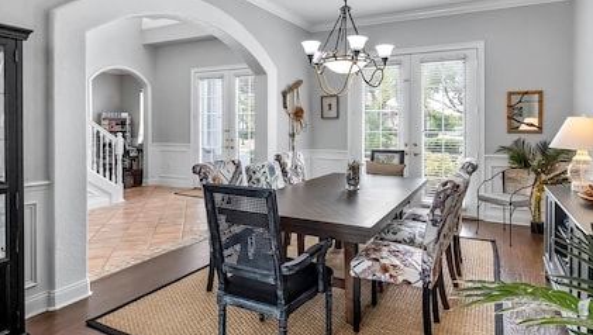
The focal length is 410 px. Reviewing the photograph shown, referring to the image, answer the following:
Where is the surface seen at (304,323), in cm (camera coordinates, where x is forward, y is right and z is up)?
(269, 6, -99)

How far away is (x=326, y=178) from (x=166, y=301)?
6.05ft

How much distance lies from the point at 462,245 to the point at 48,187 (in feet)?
12.3

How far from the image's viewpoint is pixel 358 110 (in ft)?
19.7

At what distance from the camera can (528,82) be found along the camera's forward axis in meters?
4.89

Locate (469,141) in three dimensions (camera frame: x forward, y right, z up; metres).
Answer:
(5.26, 2.28, 0.35)

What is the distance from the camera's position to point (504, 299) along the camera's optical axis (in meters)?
0.81

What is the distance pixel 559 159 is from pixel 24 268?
494cm

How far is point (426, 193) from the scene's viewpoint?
5597 millimetres

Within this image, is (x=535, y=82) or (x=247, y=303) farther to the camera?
(x=535, y=82)

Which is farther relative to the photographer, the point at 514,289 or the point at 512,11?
the point at 512,11

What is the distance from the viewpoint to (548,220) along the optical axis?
10.9ft

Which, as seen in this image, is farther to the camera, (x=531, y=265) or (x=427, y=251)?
(x=531, y=265)

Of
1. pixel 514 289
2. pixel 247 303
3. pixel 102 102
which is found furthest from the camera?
pixel 102 102

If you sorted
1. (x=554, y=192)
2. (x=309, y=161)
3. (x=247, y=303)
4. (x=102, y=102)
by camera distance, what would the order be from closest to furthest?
(x=247, y=303), (x=554, y=192), (x=309, y=161), (x=102, y=102)

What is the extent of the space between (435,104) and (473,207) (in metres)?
1.47

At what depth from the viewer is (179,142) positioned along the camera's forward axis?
8.07m

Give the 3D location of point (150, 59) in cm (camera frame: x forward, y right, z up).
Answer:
(813, -289, 216)

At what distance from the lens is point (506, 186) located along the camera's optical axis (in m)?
4.71

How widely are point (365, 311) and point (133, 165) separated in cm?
713

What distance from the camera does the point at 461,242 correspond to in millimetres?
4387

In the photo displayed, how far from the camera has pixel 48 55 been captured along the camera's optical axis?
2789mm

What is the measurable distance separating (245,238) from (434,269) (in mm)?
1145
